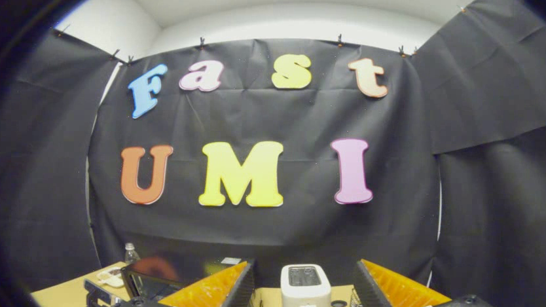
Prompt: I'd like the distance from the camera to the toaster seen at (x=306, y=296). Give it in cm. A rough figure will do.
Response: around 38 cm

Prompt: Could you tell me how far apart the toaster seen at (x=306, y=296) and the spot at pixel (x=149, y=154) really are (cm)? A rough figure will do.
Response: around 94 cm

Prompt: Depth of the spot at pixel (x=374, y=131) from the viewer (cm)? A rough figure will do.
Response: around 87 cm

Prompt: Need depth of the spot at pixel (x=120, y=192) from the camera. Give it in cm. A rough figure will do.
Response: around 84 cm

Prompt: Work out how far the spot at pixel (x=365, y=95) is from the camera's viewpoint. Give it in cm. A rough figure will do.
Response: around 94 cm

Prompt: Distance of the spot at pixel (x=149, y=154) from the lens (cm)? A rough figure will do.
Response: around 90 cm

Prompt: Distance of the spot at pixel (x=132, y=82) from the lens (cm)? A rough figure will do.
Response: around 101 cm

